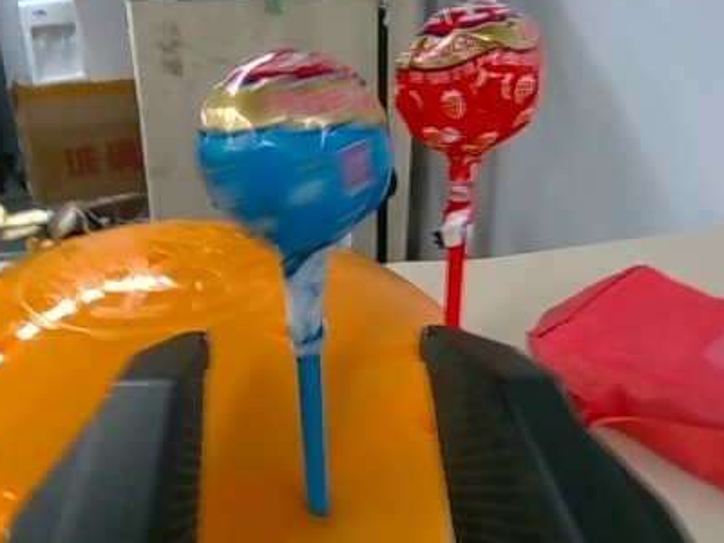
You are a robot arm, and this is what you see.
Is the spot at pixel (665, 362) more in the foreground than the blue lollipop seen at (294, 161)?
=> no
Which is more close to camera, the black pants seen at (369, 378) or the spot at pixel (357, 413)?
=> No black pants in view, so I can't say.
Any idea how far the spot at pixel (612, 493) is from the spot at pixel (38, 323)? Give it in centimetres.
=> The distance is about 11.9 centimetres.
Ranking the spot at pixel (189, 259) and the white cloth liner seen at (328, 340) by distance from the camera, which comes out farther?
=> I can't find the white cloth liner in this picture.
